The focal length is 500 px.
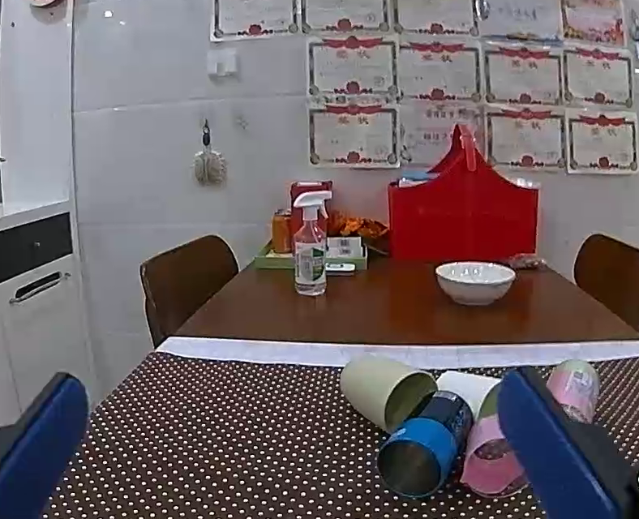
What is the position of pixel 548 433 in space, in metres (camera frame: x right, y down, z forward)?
(0.047, 0.035, 0.090)

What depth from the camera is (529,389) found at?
0.100m

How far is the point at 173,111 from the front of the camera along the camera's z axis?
1.543 metres

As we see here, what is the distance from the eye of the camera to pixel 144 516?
1.299 ft

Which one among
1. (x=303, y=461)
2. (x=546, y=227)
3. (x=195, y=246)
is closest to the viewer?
(x=303, y=461)

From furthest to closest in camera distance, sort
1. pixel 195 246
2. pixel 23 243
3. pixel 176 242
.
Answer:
1. pixel 176 242
2. pixel 23 243
3. pixel 195 246

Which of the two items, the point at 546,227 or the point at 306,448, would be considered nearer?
the point at 306,448

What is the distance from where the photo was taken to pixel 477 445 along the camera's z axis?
42.5 cm

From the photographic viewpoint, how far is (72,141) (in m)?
1.599

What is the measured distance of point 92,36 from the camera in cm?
150.8

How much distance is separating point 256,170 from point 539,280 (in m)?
0.911

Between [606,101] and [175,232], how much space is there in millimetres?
1511

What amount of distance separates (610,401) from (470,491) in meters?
0.278

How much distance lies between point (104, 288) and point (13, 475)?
1795 mm

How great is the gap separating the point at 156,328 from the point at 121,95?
94.9 centimetres

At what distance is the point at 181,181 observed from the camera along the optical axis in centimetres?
159.3

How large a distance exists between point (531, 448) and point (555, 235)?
1589 mm

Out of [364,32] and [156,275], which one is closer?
[156,275]

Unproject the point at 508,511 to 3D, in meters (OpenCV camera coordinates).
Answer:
(0.178, 0.236, 0.402)

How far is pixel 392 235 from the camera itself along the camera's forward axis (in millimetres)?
1393

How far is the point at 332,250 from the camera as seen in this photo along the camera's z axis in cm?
141.7

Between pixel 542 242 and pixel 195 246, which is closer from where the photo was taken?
pixel 195 246

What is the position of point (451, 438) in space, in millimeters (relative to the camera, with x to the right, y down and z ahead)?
(126, 171, 444)
